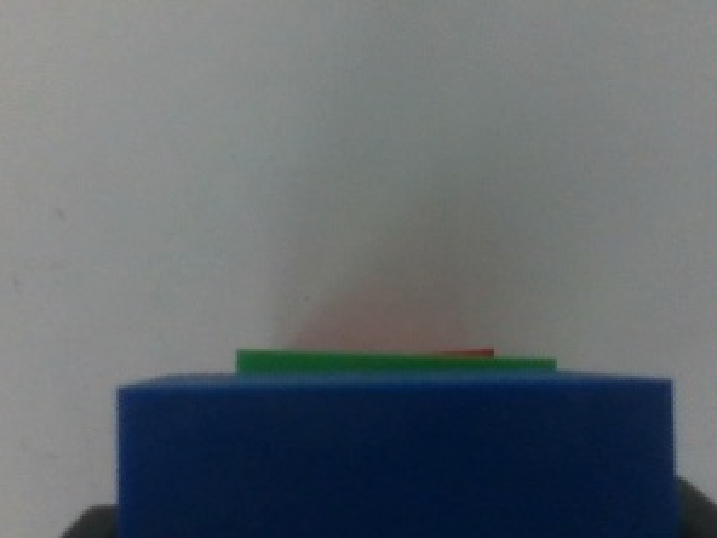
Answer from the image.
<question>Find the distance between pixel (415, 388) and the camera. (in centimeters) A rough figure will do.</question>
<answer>11cm.</answer>
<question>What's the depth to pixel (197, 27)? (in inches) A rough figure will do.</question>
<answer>11in.</answer>
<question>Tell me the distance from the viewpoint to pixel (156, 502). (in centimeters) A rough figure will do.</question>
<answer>11cm.</answer>
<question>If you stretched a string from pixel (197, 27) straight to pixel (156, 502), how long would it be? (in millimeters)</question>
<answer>195mm.</answer>
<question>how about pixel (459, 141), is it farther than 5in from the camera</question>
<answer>Yes.</answer>
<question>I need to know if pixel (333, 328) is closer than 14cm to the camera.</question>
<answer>No.</answer>
